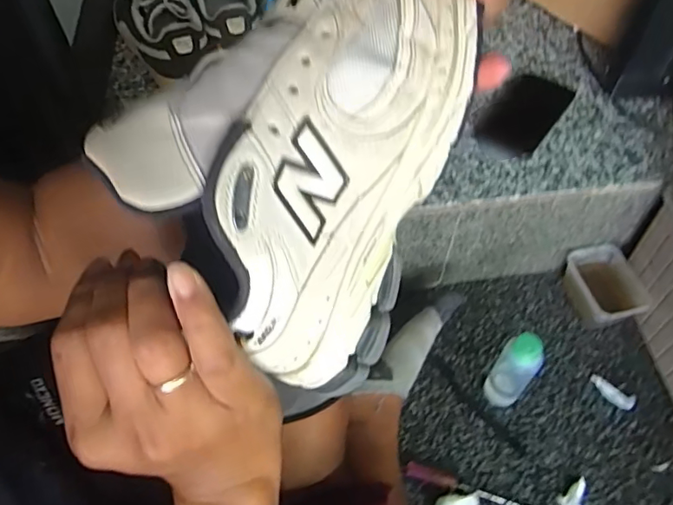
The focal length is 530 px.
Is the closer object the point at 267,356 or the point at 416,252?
the point at 267,356

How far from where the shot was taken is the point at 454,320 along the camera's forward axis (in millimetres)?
721

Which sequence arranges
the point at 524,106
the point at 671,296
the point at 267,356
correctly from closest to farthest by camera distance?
the point at 267,356 < the point at 671,296 < the point at 524,106

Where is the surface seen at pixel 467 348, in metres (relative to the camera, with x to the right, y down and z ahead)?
(0.177, 0.129, 0.702)

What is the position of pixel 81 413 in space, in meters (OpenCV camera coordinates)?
(-0.102, 0.065, 0.217)

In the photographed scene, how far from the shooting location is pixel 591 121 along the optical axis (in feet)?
2.31

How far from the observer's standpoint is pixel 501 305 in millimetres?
737

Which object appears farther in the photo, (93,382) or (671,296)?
(671,296)

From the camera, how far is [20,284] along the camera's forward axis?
346 millimetres

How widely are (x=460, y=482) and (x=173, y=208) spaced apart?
539 mm

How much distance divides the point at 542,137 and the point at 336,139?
544mm

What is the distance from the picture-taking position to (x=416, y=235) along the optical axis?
2.144 feet

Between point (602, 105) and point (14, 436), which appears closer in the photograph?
point (14, 436)

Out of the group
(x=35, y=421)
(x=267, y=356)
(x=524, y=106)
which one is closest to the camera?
(x=267, y=356)

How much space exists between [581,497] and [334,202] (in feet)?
1.82

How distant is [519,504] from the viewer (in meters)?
0.59

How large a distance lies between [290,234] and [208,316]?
4.4 cm

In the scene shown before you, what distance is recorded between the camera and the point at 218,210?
184 mm

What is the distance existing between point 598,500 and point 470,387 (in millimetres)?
188

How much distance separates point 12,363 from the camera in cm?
51.5

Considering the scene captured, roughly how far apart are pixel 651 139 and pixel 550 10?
0.30 m

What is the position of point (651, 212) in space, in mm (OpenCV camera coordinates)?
(419, -54, 683)

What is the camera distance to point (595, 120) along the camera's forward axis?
70.7 centimetres
